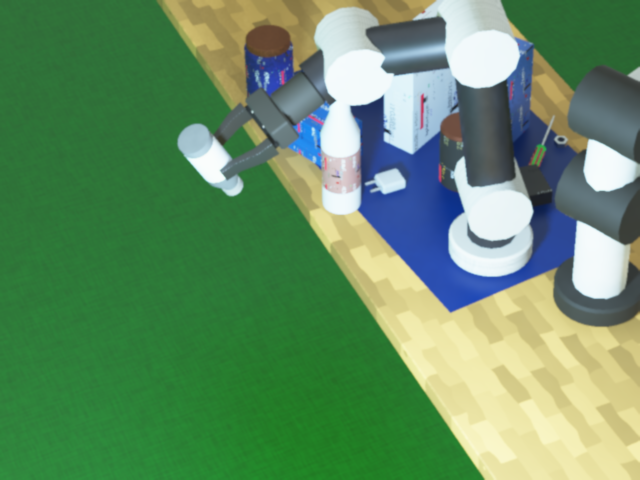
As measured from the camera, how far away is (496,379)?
279.8cm

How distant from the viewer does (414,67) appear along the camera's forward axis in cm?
274.5

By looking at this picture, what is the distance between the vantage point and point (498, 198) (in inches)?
112.71

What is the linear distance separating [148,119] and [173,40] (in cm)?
28.9

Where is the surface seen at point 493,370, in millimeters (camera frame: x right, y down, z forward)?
(247, 186, 2812)

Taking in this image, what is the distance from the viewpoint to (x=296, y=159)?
3172 millimetres

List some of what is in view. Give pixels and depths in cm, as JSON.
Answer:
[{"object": "bottle", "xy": [341, 160], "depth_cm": 299.7}]

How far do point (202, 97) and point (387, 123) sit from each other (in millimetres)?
1207

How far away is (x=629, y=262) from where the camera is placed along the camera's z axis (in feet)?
9.584

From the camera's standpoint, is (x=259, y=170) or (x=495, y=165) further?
(x=259, y=170)

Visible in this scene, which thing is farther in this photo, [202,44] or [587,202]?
[202,44]

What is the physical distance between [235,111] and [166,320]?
105.1 cm

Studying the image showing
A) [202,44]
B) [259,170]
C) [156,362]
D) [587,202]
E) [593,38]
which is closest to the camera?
[587,202]

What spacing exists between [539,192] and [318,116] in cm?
37.2

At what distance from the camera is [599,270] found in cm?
283.0

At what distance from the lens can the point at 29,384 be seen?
3.679m

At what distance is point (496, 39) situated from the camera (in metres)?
2.670

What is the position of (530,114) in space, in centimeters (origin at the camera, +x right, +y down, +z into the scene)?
(34.6, -20.6, 324.2)
